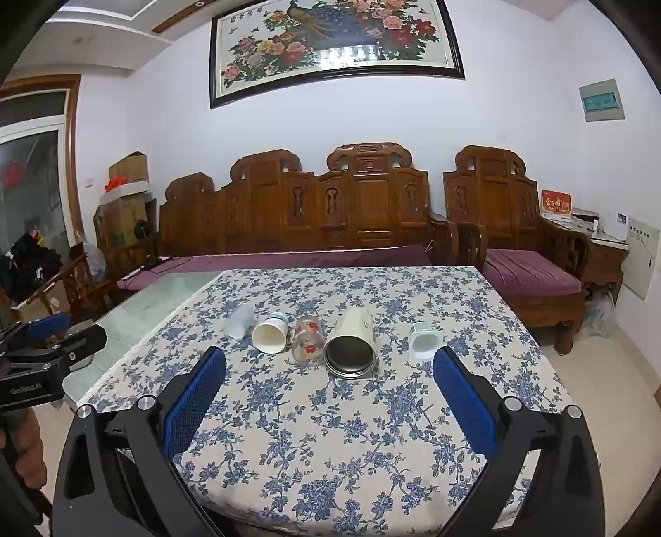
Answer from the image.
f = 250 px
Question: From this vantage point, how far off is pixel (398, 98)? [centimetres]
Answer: 127.7 centimetres

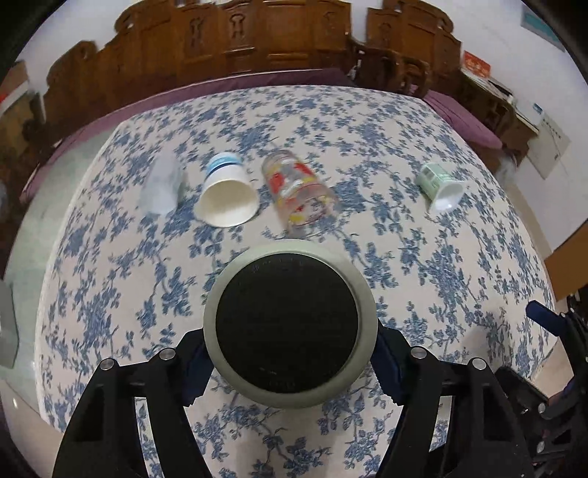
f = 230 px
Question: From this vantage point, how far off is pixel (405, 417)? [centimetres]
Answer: 4.7 centimetres

